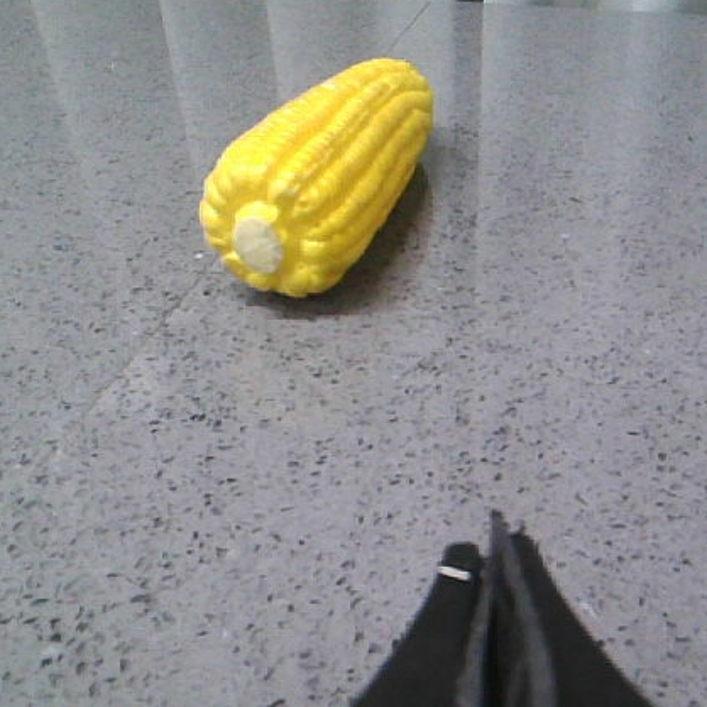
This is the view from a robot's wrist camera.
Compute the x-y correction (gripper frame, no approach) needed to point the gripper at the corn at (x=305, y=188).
5.4 cm left, then 3.7 cm up

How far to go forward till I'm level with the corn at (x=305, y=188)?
14.7 cm

